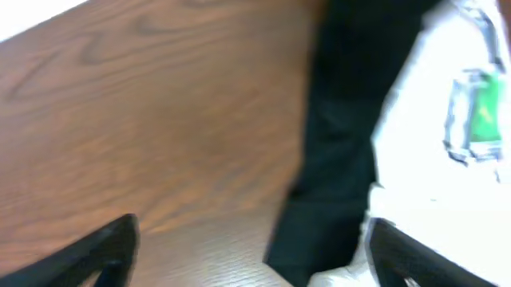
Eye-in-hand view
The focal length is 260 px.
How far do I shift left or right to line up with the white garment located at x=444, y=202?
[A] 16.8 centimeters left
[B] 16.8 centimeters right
[B] 16.8 centimeters right
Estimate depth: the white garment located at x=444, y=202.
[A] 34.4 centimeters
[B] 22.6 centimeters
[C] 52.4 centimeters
[B] 22.6 centimeters
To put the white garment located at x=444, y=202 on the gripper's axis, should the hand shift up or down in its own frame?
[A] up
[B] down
[B] down
